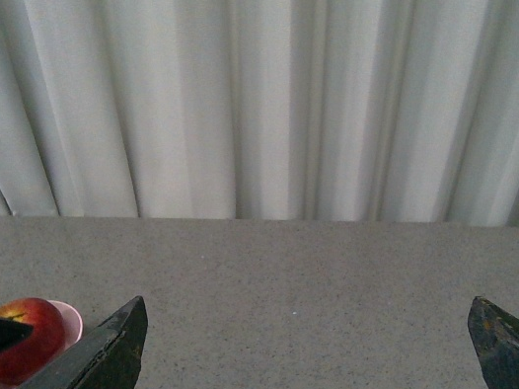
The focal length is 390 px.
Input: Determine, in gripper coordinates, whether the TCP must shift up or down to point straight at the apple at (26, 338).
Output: It's down in the gripper's frame.
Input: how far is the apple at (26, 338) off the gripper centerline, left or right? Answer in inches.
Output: Approximately 9.1 in left.
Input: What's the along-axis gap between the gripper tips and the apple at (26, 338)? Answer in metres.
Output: Still 0.179 m.
